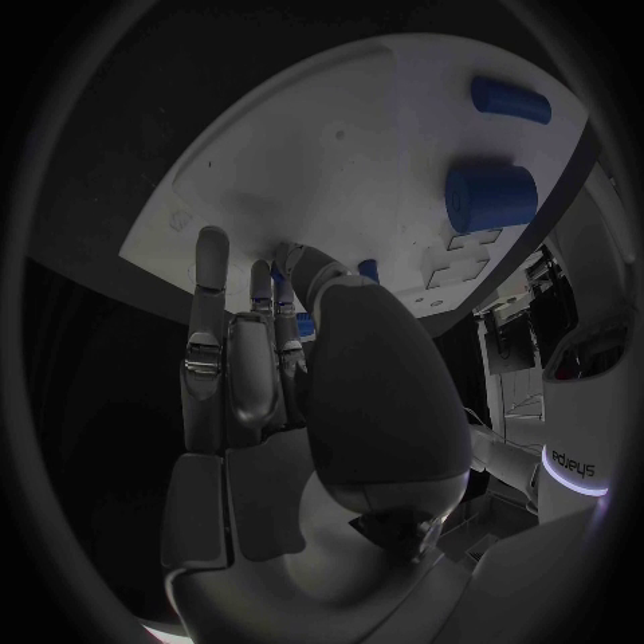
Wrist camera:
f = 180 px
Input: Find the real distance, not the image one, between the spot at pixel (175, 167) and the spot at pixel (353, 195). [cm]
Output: Roughly 10.2 cm
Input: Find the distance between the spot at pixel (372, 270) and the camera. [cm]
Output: Roughly 14.0 cm
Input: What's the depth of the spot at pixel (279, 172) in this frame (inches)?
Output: Roughly 2.8 in
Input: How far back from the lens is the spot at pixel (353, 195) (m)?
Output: Roughly 0.087 m
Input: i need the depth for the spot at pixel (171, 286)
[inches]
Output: Roughly 6.4 in
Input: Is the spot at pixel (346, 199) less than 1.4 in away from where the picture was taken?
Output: No
